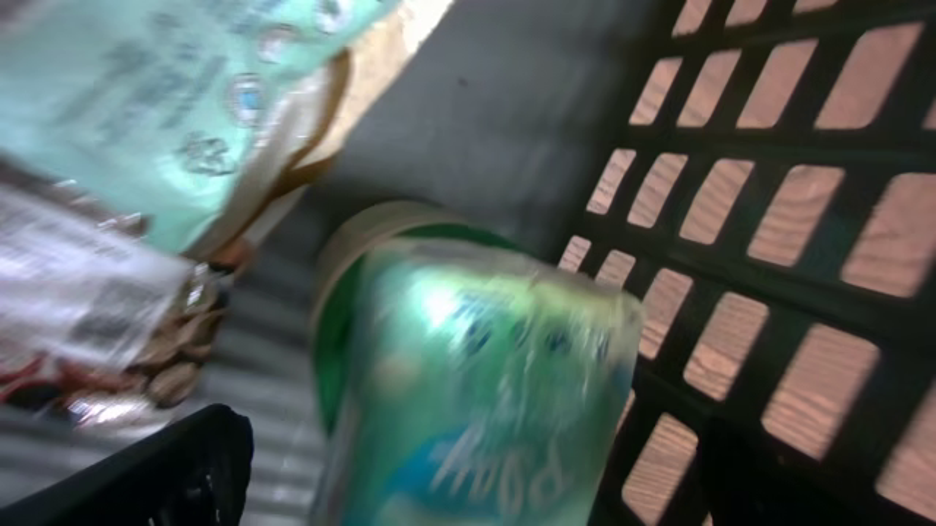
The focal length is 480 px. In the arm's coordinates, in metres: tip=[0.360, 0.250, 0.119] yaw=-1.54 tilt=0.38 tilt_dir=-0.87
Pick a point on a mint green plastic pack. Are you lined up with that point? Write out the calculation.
Mint green plastic pack: at (148, 82)
Where the gripper would land: (464, 432)
Offset right in the image ≈ -0.061 m
Offset up in the image ≈ 0.070 m
Image right, in the arm's axes = (cos(yaw), sin(yaw)) = (cos(-1.54), sin(-1.54)) = (0.031, -1.000)
Image up, in the arm's axes = (-sin(yaw), cos(yaw)) = (1.000, 0.031)
Move = offset right × image right + offset up × image up = -0.061 × (0.031, -1.000) + 0.070 × (1.000, 0.031) = (0.068, 0.063) m
New position = tip + move = (0.360, 0.250) + (0.068, 0.063) = (0.428, 0.313) m
Distance to move = √(0.068² + 0.063²) = 0.093 m
Lined up (within 0.02 m)? 0.093 ≥ 0.02, so no
